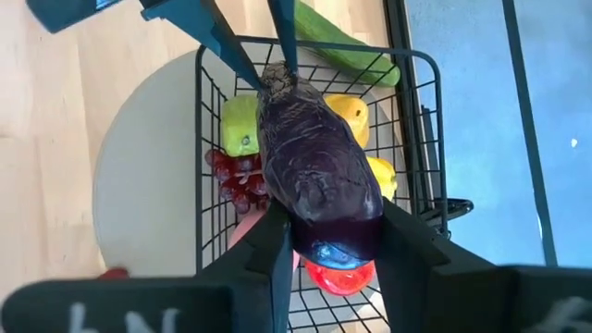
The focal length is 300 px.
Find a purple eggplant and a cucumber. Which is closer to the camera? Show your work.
Purple eggplant: at (321, 181), depth ≈ 9.5 cm
Cucumber: at (315, 29), depth ≈ 36.6 cm
Compare the depths: 9.5 < 36.6
Answer: purple eggplant
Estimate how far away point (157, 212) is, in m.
0.336
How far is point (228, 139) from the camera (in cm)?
25.7
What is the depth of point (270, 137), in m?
0.119
